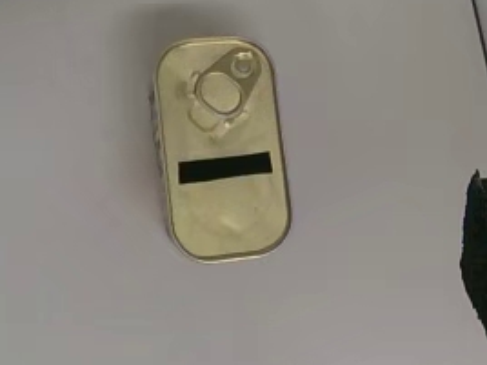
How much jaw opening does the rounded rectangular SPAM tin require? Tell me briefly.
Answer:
About 0.057 m across.
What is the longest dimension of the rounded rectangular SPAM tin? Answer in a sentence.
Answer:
It measures roughly 0.102 m.
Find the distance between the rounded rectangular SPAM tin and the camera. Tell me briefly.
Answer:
Estimated at 0.323 m.
